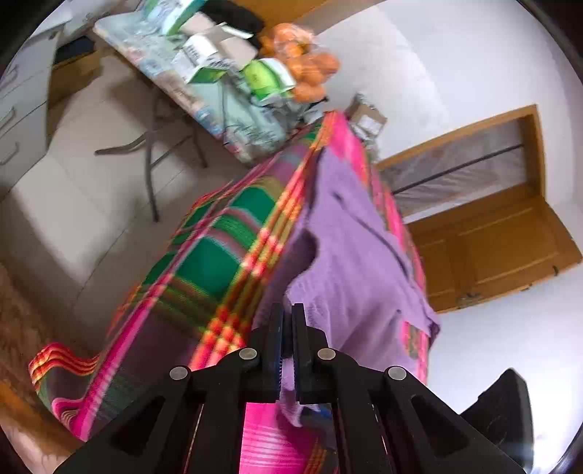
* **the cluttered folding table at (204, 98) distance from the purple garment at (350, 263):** 38.8 centimeters
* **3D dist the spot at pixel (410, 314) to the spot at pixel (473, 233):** 152.3 centimeters
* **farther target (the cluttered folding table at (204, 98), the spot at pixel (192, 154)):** the spot at pixel (192, 154)
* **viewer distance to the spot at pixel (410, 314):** 45.9 centimeters
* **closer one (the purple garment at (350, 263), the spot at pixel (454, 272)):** the purple garment at (350, 263)
